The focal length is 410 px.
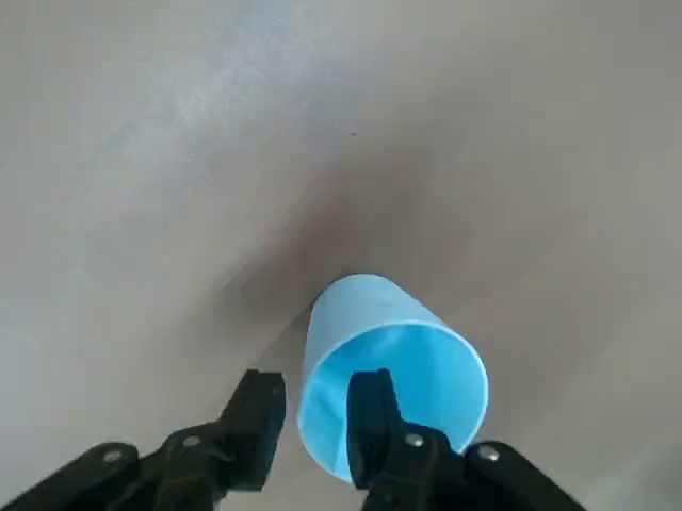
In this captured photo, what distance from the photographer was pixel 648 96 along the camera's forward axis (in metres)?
0.224

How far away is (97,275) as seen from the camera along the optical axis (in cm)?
20.9

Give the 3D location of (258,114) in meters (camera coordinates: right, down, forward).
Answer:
(-0.041, -0.070, 0.198)

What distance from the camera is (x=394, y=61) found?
0.200 metres

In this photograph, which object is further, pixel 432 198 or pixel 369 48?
pixel 432 198

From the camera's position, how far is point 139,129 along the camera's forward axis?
7.59 inches

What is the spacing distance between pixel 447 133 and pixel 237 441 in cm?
17.6

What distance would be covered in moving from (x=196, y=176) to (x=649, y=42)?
245mm

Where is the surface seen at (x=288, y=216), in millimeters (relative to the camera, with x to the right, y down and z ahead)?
(-29, -22, 215)

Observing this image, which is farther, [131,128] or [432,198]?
[432,198]

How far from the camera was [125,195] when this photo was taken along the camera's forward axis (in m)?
0.200

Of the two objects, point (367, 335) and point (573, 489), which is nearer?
point (367, 335)

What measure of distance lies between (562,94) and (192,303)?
22.6 centimetres

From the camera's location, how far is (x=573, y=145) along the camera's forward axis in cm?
22.6

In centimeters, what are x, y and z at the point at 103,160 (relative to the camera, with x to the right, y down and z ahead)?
(-11.4, -4.7, 19.4)

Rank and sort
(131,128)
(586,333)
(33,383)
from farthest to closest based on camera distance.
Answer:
(586,333) > (33,383) > (131,128)

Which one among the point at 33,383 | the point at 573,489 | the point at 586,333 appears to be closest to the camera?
the point at 33,383

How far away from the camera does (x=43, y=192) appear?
195 millimetres

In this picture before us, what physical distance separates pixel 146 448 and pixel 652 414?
0.343 meters

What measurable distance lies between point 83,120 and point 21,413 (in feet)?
0.538

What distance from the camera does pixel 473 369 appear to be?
16.5cm

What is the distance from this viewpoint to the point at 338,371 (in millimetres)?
234

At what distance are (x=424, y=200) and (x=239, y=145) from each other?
0.100 m
